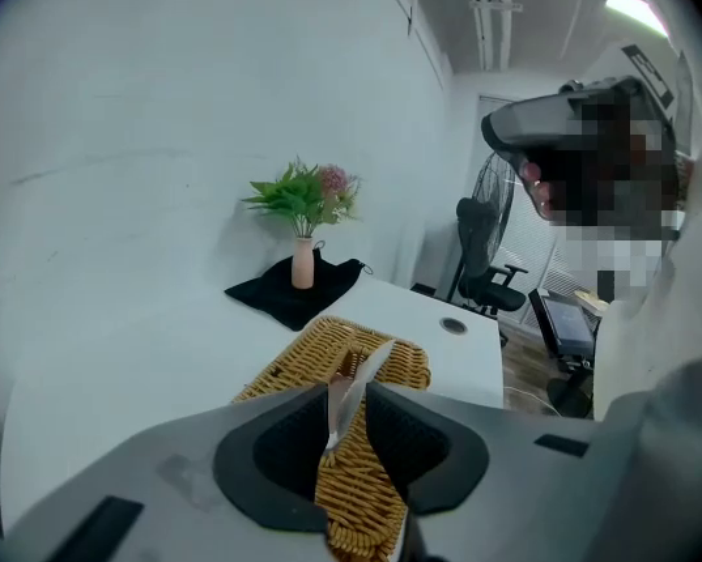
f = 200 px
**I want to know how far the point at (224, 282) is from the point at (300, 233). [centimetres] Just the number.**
22.1

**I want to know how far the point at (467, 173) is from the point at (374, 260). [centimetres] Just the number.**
176.8

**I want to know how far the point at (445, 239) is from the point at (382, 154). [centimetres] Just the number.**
167.7

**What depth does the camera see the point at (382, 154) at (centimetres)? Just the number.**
85.3

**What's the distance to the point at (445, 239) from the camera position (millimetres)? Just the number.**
2221

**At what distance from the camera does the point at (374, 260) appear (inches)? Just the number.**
45.2

